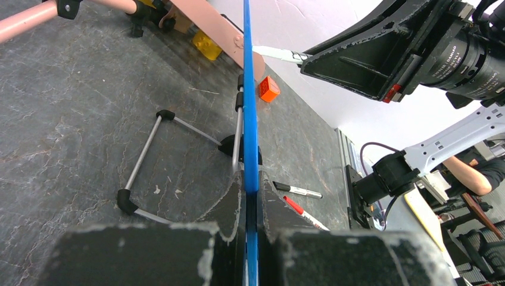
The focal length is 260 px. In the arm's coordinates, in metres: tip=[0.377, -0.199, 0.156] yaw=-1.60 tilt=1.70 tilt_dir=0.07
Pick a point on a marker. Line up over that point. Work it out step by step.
Marker: pixel (292, 189)
Going straight down, the gripper lands at: (152, 265)
Offset right in the image ≈ 0.197 m
Offset up in the image ≈ 0.184 m
Image right, in the arm's axes = (cos(yaw), sin(yaw)) = (cos(-1.60), sin(-1.60)) = (-0.029, -1.000)
Image up, in the arm's axes = (-sin(yaw), cos(yaw)) = (1.000, -0.029)
Move = offset right × image right + offset up × image up = 0.197 × (-0.029, -1.000) + 0.184 × (1.000, -0.029) = (0.178, -0.202) m
Target = tip + move = (0.377, -0.199) + (0.178, -0.202) = (0.555, -0.401) m
Distance to move = √(0.178² + (-0.202)²) = 0.269 m
Lined up already (within 0.02 m)? 0.269 ≥ 0.02, so no
